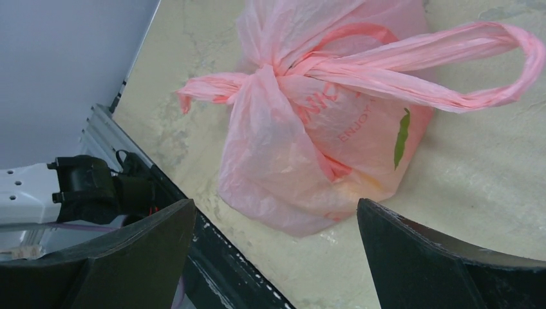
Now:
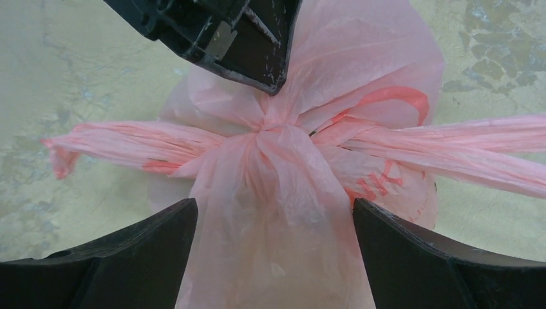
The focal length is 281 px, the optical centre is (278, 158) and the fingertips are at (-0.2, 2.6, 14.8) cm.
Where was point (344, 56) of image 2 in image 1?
[306, 7]
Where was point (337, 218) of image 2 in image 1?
[283, 121]
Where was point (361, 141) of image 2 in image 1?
[317, 70]
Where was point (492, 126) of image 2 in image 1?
[393, 49]
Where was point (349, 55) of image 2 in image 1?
[310, 5]
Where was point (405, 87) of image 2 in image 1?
[360, 23]
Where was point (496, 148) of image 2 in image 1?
[395, 67]
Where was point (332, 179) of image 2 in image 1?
[281, 99]
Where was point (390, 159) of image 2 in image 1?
[329, 82]
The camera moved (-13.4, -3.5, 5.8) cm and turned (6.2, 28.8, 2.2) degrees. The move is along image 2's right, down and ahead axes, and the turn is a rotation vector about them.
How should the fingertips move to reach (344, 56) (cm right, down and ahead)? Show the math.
In image 1: (306, 7)
Lens distortion: small
Without the rotation = (306, 7) rotated by (-6.2, -28.8, -2.2) degrees = (155, 36)
Disparity in x = 155 - 344 = -189 px
Pixels from centre = 155 - 278 = -123 px
Depth = (focal length * move right - pixels from centre * move ahead) / disparity = (281 * (-13.4) - (-123) * 5.8) / (-189) = (-3765.4 - (-713.4)) / (-189) = -3052 / (-189) = 16.1 cm
Right of the camera = (x - centre x) * depth / focal length = (344 - 278) * 16.1 / 281 = 3.8 cm
Down from the camera = (y - centre y) * depth / focal length = (56 - 158) * 16.1 / 281 = -5.8 cm
Offset = (right, down, depth) - fingertips = (3.8, -5.8, 16.1) - (-0.2, 2.6, 14.8) = (4.0, -8.4, 1.3) cm
If I closed now, would that point be between the fingertips? no
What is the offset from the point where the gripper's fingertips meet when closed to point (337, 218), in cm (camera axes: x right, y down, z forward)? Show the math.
In image 1: (283, 121)
Lens distortion: small
Without the rotation = (283, 121) rotated by (-6.2, -28.8, -2.2) degrees = (129, 152)
Disparity in x = 129 - 337 = -208 px
Pixels from centre = 129 - 278 = -149 px
Depth = (focal length * move right - pixels from centre * move ahead) / disparity = (281 * (-13.4) - (-149) * 5.8) / (-208) = (-3765.4 - (-864.2)) / (-208) = -2901.2 / (-208) = 13.9 cm
Right of the camera = (x - centre x) * depth / focal length = (337 - 278) * 13.9 / 281 = 2.9 cm
Down from the camera = (y - centre y) * depth / focal length = (218 - 158) * 13.9 / 281 = 3.0 cm
Offset = (right, down, depth) - fingertips = (2.9, 3.0, 13.9) - (-0.2, 2.6, 14.8) = (3.1, 0.4, -0.9) cm
If I closed now, would that point be between the fingertips? maybe
